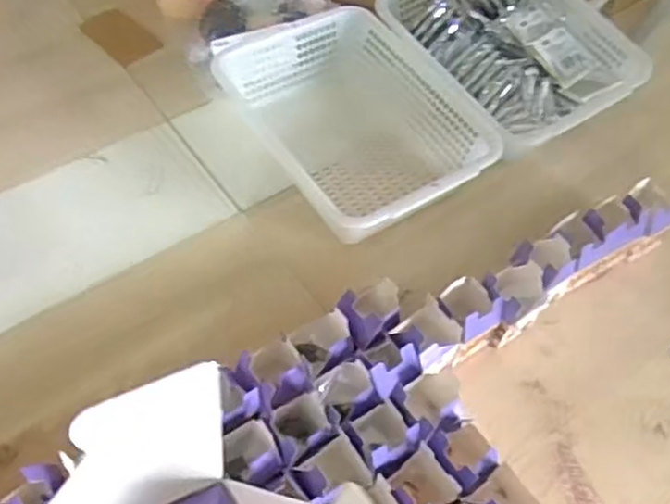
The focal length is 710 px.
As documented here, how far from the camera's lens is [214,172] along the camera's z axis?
99.3 cm

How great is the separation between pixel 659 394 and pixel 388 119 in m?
0.517

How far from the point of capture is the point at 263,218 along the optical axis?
95.1cm

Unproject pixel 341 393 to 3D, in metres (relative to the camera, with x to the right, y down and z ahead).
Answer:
(0.006, 0.148, 0.745)

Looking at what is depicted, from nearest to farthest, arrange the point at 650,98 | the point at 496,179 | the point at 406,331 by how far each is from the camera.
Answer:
the point at 406,331
the point at 496,179
the point at 650,98

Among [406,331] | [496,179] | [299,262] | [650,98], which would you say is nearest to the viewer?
[406,331]

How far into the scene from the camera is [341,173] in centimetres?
100.6

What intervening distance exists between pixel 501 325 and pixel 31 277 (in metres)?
0.562

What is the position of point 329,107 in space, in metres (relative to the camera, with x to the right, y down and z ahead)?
(-0.008, -0.215, 1.057)

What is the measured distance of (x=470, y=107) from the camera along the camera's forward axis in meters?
0.996

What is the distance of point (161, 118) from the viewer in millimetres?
1048

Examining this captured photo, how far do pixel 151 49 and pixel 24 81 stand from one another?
197mm

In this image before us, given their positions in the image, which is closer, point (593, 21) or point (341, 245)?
point (341, 245)

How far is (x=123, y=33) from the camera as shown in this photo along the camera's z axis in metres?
1.145

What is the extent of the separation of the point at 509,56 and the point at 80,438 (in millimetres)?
915

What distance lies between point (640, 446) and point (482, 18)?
660 millimetres

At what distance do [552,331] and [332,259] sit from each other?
0.291 meters

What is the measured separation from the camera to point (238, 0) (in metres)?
1.115

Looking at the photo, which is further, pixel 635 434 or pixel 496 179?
pixel 496 179

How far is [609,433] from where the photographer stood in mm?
823

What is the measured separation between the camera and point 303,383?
0.740 meters

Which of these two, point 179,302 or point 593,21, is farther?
point 593,21

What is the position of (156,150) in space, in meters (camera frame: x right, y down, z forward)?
(-0.255, -0.145, 1.015)
